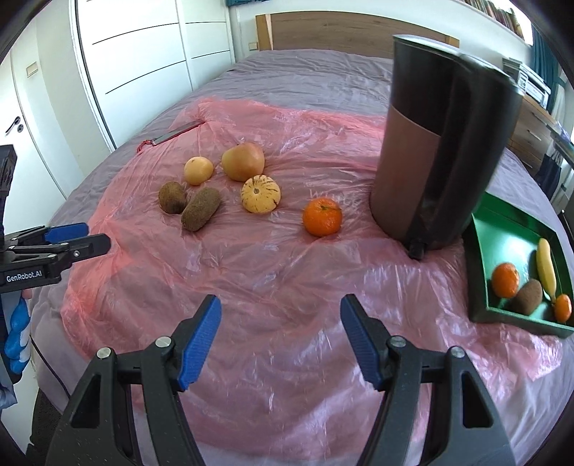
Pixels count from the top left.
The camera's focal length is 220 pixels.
How is the mandarin positioned relative to the camera? Give its x, y, z in centimetres, where the axes are x right, y down, z forward. (4.8, -2.5, 24.9)
What is the camera-relative position of the dark kettle, in centimetres, with the axes x right, y down, z forward? (13.6, -8.2, 14.1)
